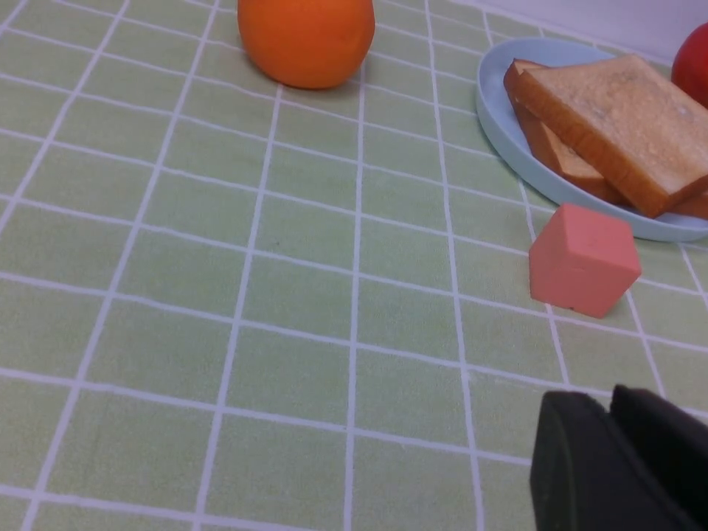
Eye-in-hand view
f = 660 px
(1) how far away is the surface at (x=163, y=167) from the camera in this shot
Solution: 30.1 cm
(2) Which has the larger distance to the camera, the surface at (x=590, y=43) or the surface at (x=344, y=238)?
Solution: the surface at (x=590, y=43)
(3) For this image, determine the depth of the surface at (x=318, y=505).
Solution: 21.6 cm
(4) How far off is the surface at (x=457, y=393) from the surface at (x=431, y=108)?
Solution: 20.2 cm
(5) Check which of the surface at (x=457, y=393) and the surface at (x=431, y=108) is farther from the camera.
Solution: the surface at (x=431, y=108)
(6) Let me know the depth of the surface at (x=233, y=319).
Solution: 25.6 cm
